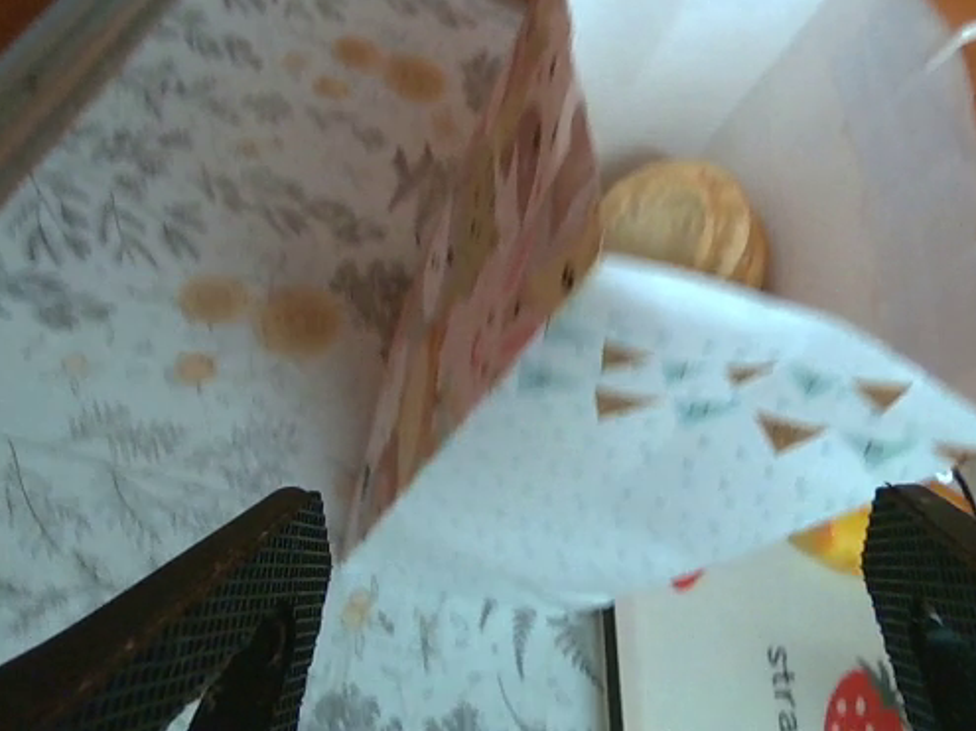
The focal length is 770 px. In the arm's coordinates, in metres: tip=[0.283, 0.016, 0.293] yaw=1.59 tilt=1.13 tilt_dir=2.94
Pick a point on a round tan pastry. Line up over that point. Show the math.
Round tan pastry: pixel (677, 211)
Going straight down, the gripper lands at: (302, 713)
Offset right in the image: about 0.091 m
Offset up in the image: about 0.169 m
Image right, in the arm's axes = (cos(yaw), sin(yaw)) = (cos(1.59), sin(1.59)) = (-0.019, 1.000)
Image up, in the arm's axes = (-sin(yaw), cos(yaw)) = (-1.000, -0.019)
Move = offset right * image right + offset up * image up = 0.091 * (-0.019, 1.000) + 0.169 * (-1.000, -0.019) = (-0.171, 0.088) m
Target = tip + move = (0.283, 0.016) + (-0.171, 0.088) = (0.112, 0.104) m
Distance to move = sqrt((-0.171)^2 + 0.088^2) = 0.192 m
Lined up before moving (within 0.02 m)? 0.192 >= 0.02, so no
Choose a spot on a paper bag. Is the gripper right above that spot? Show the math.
Paper bag: pixel (744, 24)
Going straight down, the gripper lands at: (302, 713)
Offset right in the image: about 0.099 m
Offset up in the image: about 0.233 m
Image right, in the arm's axes = (cos(yaw), sin(yaw)) = (cos(1.59), sin(1.59)) = (-0.019, 1.000)
Image up, in the arm's axes = (-sin(yaw), cos(yaw)) = (-1.000, -0.019)
Move = offset right * image right + offset up * image up = 0.099 * (-0.019, 1.000) + 0.233 * (-1.000, -0.019) = (-0.235, 0.095) m
Target = tip + move = (0.283, 0.016) + (-0.235, 0.095) = (0.048, 0.111) m
Distance to move = sqrt((-0.235)^2 + 0.095^2) = 0.253 m
Lined up (within 0.02 m)? 0.253 >= 0.02, so no
